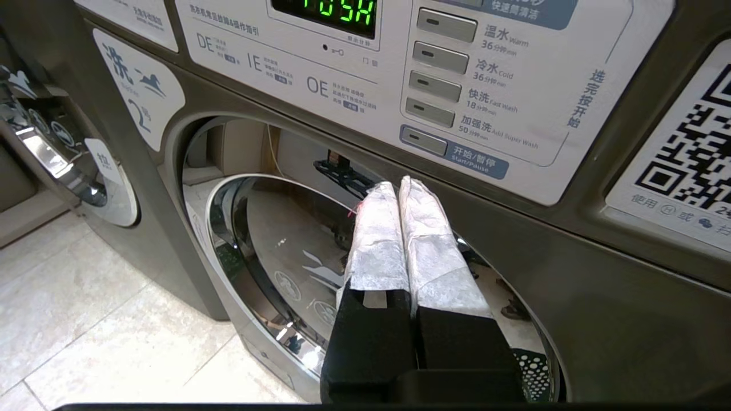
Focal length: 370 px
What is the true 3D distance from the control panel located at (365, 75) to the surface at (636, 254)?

Roughly 18.0 centimeters.

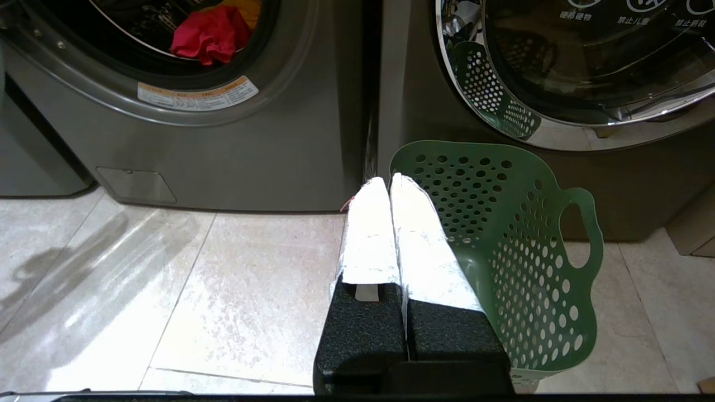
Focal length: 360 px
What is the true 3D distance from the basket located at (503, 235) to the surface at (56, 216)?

Roughly 111.8 centimeters.

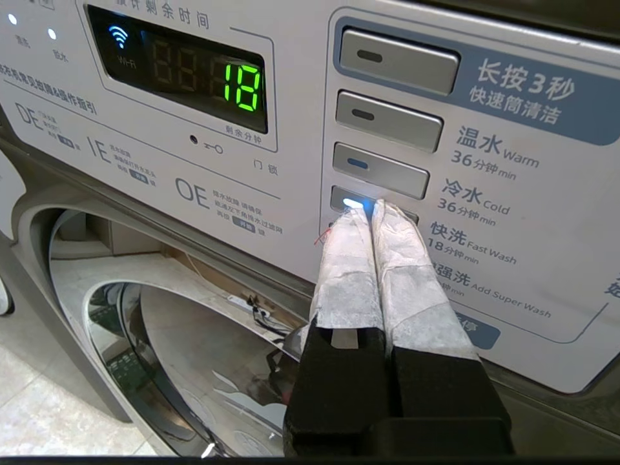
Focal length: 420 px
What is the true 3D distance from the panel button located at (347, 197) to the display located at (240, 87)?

Roughly 4.6 centimeters.

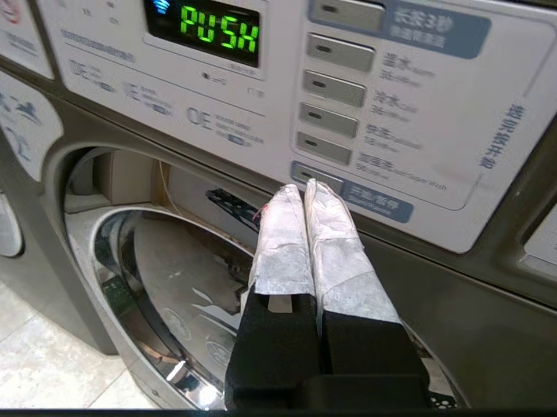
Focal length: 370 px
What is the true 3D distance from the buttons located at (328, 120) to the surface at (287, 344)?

Roughly 12.4 centimeters.

